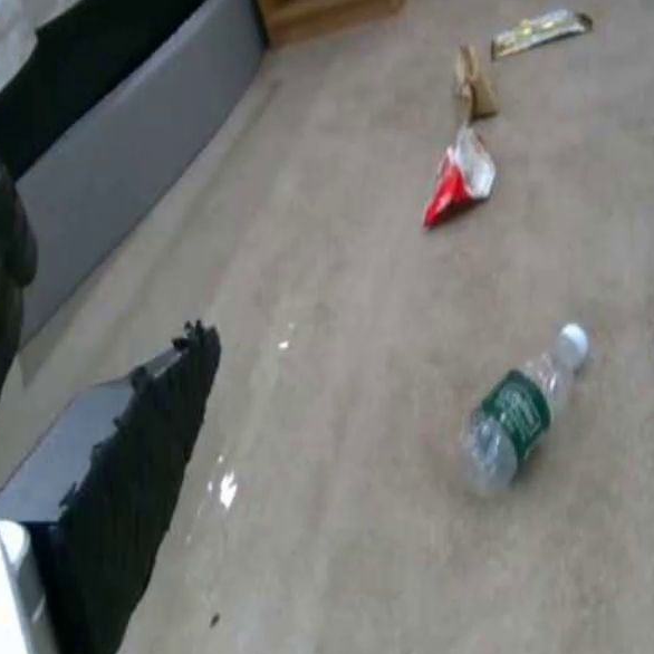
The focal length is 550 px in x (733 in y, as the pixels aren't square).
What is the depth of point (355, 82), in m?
1.293
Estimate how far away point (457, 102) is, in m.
1.070
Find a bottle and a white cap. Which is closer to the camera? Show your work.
Bottle: pixel (517, 412), depth ≈ 50.8 cm
White cap: pixel (573, 343), depth ≈ 57.2 cm
Depths: 50.8 < 57.2
Closer to the camera: bottle
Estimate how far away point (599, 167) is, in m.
0.800
